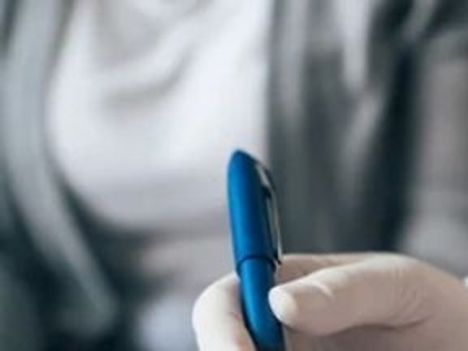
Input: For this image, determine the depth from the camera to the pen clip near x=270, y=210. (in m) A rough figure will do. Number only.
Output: 1.02
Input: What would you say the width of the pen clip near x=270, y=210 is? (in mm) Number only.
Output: 5
